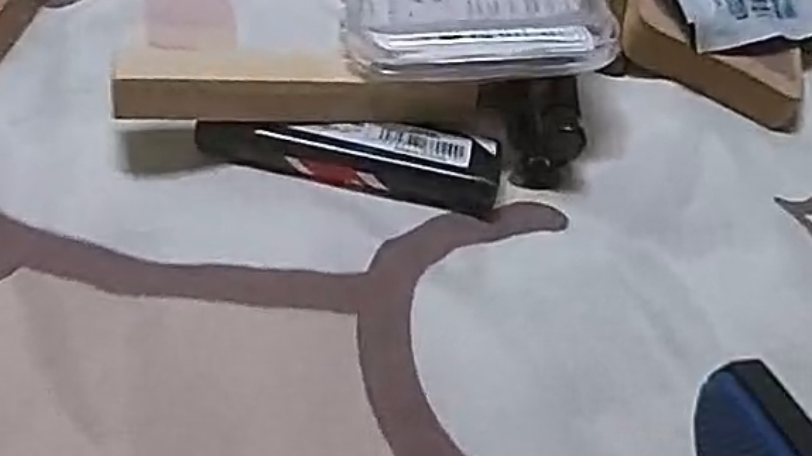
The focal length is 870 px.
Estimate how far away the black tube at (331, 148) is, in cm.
22.6
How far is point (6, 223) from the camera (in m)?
0.213
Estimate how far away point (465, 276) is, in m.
0.203
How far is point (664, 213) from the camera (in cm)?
21.7
